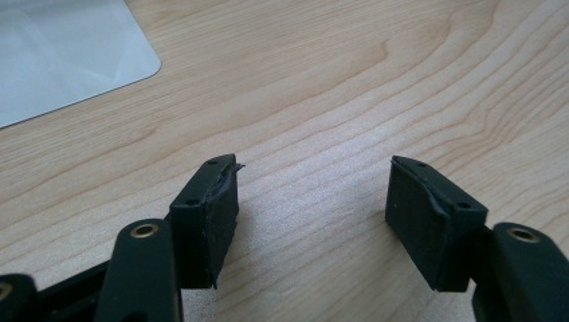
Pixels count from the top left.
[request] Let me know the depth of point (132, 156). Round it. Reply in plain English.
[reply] The range from the camera to point (132, 156) is 5 inches.
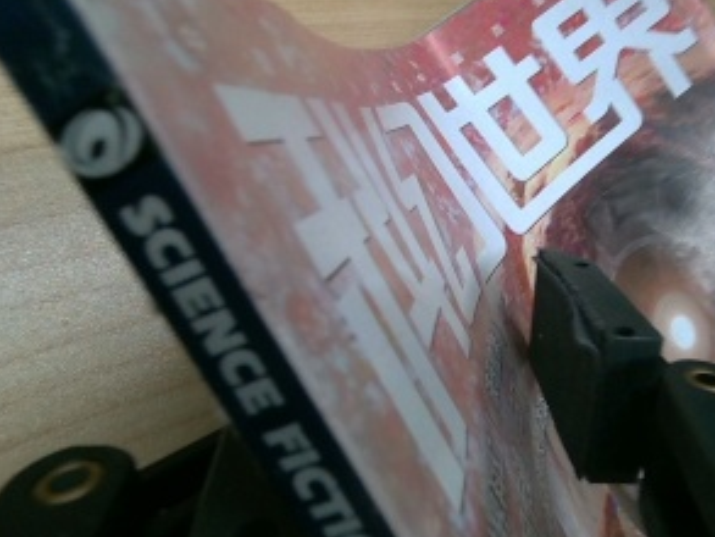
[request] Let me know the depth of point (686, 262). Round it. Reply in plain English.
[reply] The range from the camera to point (686, 262) is 5 inches.
